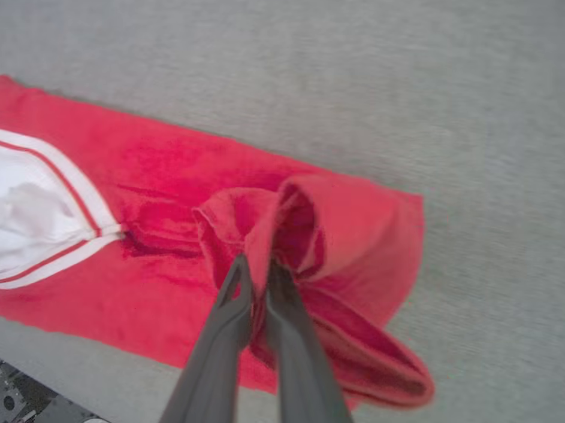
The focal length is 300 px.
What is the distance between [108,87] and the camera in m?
0.20

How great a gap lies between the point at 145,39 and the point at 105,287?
0.18 m

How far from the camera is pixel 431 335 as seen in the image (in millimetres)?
172

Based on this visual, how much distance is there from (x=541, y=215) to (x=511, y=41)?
0.10 m

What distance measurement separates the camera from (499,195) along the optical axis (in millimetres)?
173

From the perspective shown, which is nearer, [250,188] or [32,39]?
[250,188]

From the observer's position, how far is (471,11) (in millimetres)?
186

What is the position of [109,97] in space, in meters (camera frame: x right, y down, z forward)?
(-0.123, -0.082, 0.200)

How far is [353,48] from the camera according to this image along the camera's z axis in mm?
188

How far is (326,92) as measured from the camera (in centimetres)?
18.6

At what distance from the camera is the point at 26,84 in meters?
0.21

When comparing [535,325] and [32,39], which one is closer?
[535,325]

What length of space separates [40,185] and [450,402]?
0.29 metres

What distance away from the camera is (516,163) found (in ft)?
0.57

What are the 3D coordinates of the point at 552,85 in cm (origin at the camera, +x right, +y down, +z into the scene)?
(15.4, -7.2, 17.7)

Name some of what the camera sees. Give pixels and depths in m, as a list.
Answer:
- garment [141,277]: 0.187 m

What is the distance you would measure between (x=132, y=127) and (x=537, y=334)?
267 millimetres
